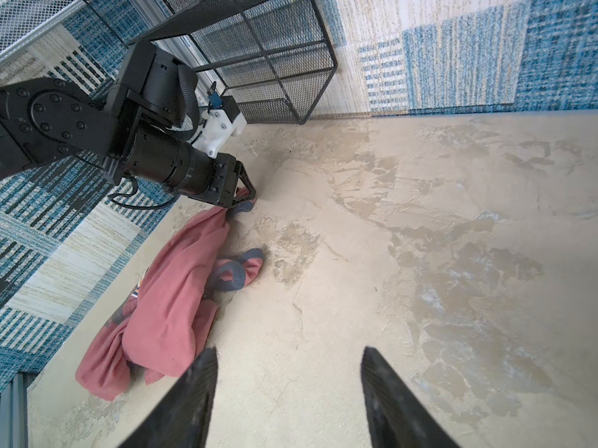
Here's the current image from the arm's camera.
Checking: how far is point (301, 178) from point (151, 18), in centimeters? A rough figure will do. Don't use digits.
Forty-nine centimetres.
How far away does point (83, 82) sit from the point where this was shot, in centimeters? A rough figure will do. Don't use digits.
Forty-nine centimetres.
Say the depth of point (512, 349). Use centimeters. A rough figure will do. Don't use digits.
Twenty-one centimetres.
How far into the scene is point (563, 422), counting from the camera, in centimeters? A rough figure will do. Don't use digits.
Eighteen centimetres.
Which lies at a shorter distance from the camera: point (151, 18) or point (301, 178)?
Point (301, 178).
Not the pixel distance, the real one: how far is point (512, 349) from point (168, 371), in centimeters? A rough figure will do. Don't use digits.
Thirty-six centimetres.
